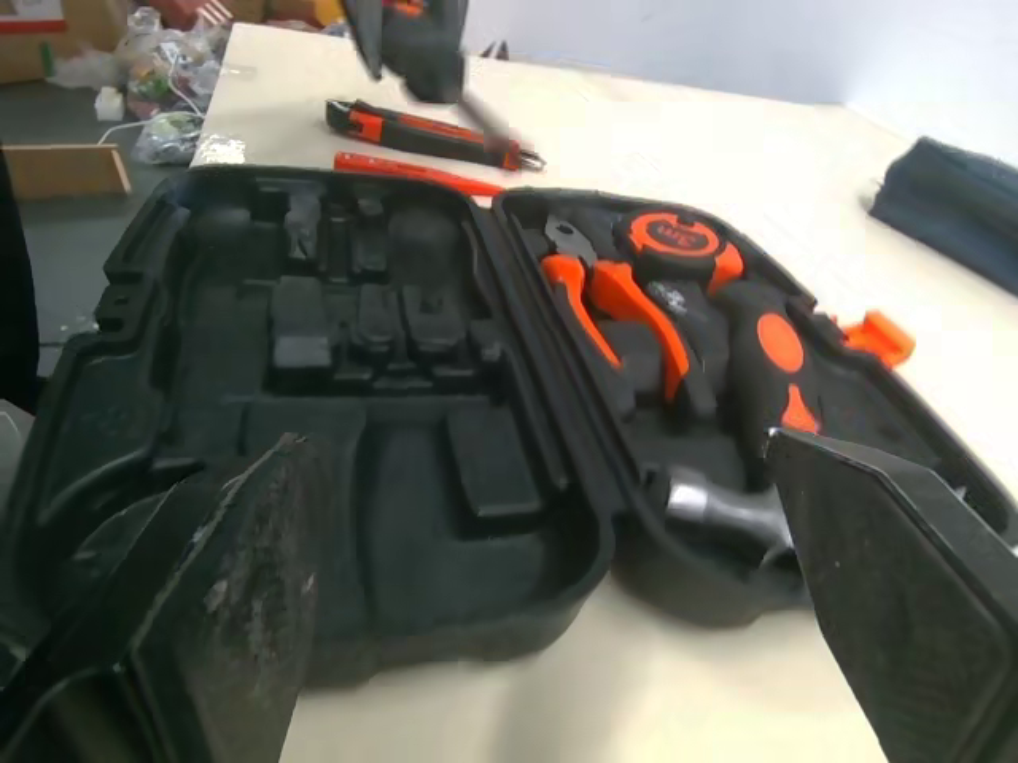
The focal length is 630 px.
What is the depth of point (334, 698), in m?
0.151
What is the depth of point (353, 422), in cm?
21.2
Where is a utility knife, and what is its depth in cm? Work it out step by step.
Position in the image: (415, 129)
Opposite edges: (327, 113), (542, 165)
Size in pixels = √((542 − 327)² + (165 − 113)²) = 221 px
Real size ≈ 15.6 cm
Distance = focal length × real size ÷ size in pixels = 630 × 15.6 ÷ 221 = 44.5 cm
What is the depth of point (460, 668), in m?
0.162
